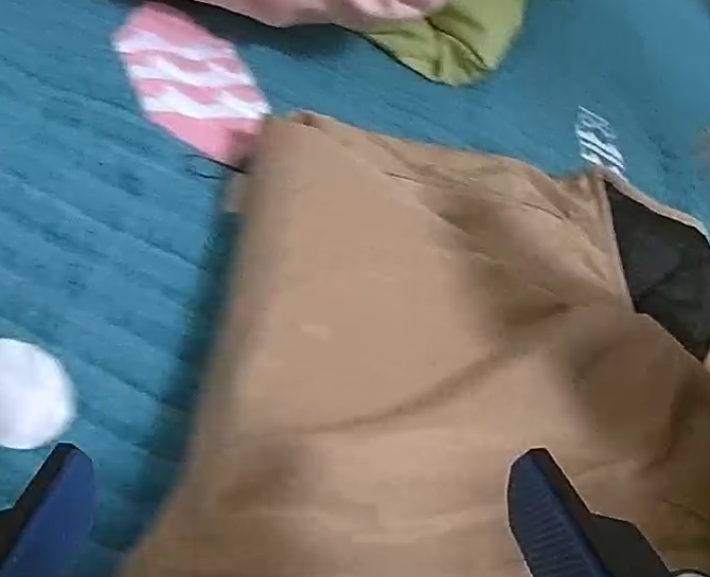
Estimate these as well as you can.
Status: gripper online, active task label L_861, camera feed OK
Calculate the distance from the tan jacket at (x=409, y=555) to the point at (x=409, y=281). [m] Tell me briefly. -> They're about 0.100 m apart.
Distance from the point at (x=620, y=260) to the teal quilted bedspread at (x=48, y=194) in m? Tell me briefly. -> Around 0.280 m, point to point.
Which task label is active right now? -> L_861
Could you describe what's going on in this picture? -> A large tan piece of fabric, with a black patch showing at its right side, is spread out between two dark blue gripper fingers. Pink and green cloth can be seen at the top edge. The view is a bit blurry.
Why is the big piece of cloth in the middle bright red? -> It isn't red; the big cloth in the middle is tan.
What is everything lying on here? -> Things are lying on a teal, quilted-looking fabric cover with printed shapes on it.
